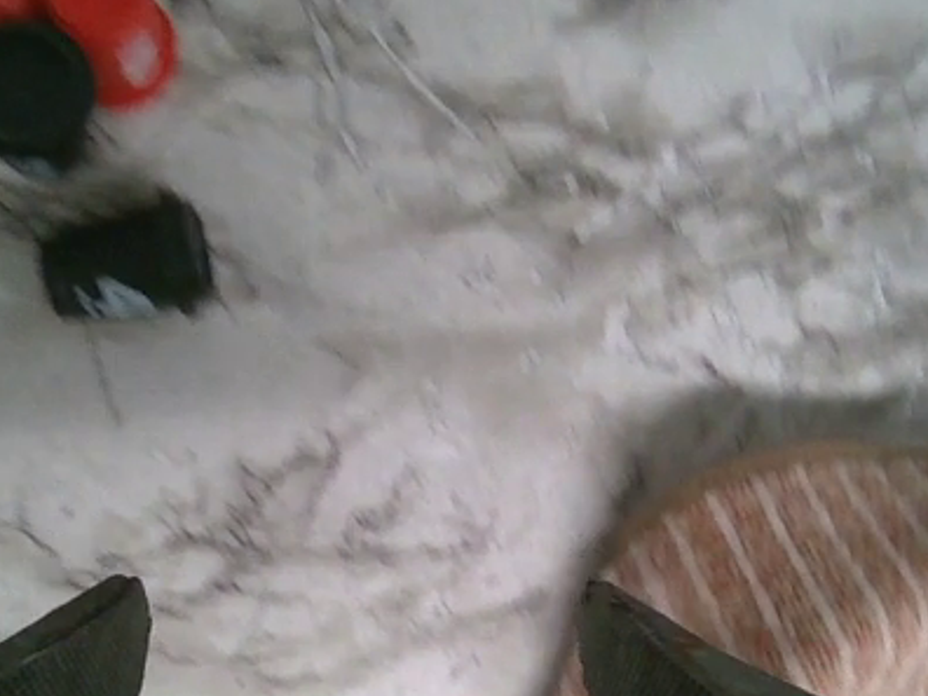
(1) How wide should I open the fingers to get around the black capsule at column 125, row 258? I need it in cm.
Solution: I'd put it at 2.8 centimetres.
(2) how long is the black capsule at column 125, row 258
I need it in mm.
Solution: Estimated 45 millimetres.
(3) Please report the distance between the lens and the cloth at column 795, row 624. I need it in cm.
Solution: The depth is 24.4 centimetres.
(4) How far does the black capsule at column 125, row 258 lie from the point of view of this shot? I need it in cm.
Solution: The black capsule at column 125, row 258 sits about 24.4 centimetres away.
